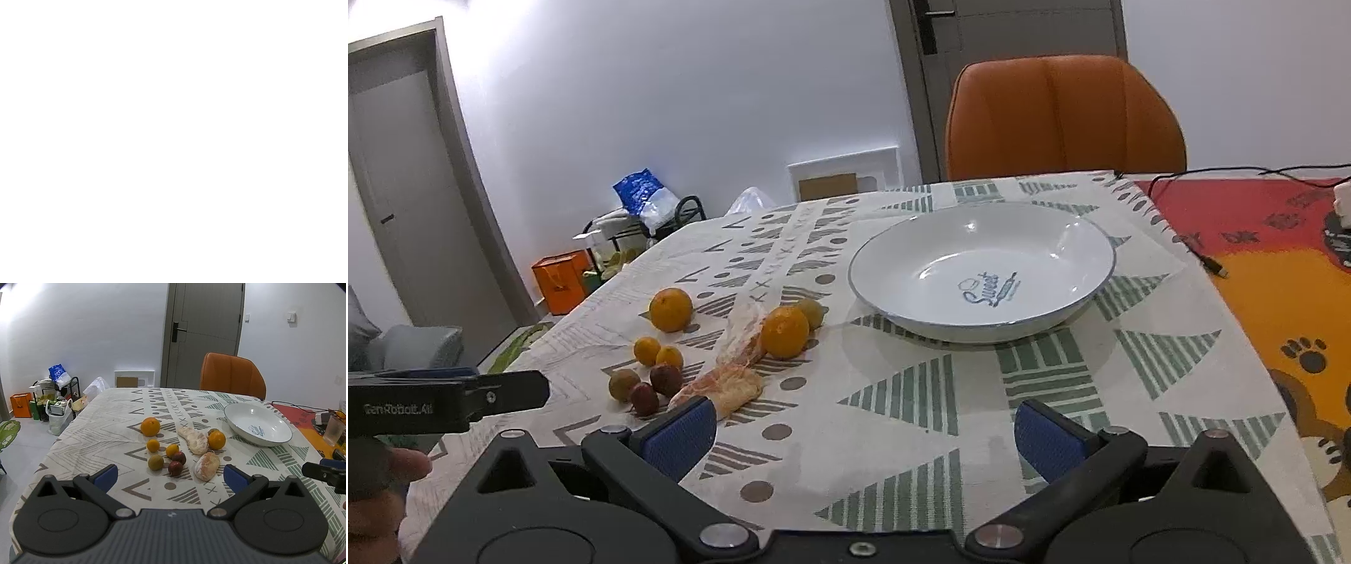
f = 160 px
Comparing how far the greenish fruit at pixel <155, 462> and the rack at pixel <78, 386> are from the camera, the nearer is the greenish fruit.
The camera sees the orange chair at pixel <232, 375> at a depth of 3 feet.
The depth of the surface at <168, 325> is 5 feet.
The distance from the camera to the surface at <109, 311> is 4 feet.
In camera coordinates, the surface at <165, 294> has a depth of 4 feet.
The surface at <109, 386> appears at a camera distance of 6 feet.
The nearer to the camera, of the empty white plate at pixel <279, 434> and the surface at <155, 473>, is the surface at <155, 473>.
